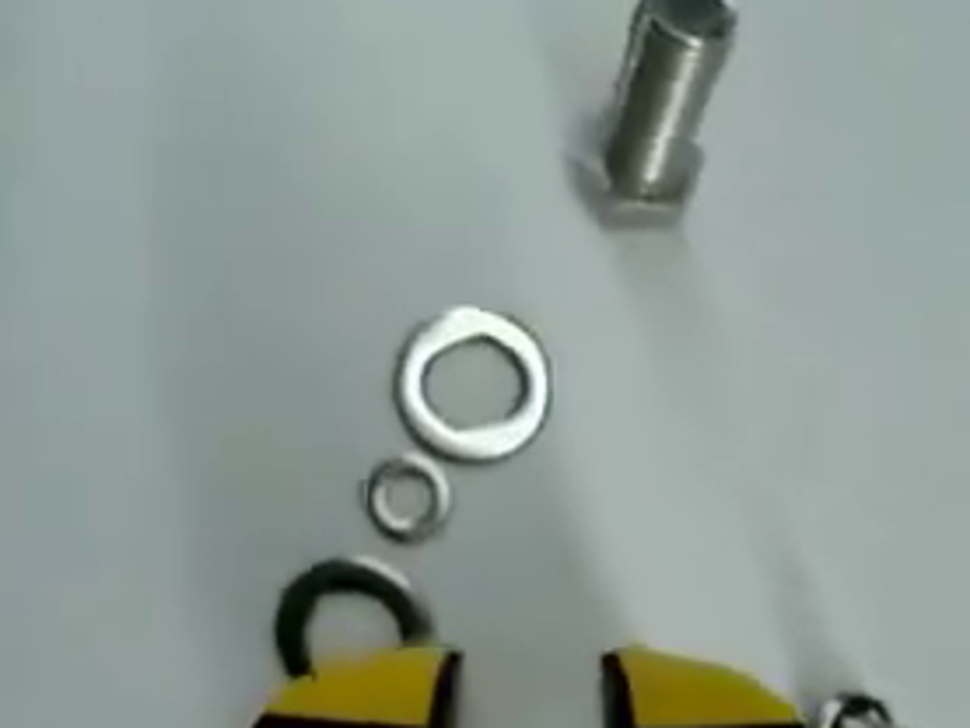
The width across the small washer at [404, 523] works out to 2 centimetres.
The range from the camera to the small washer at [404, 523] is 16 centimetres.
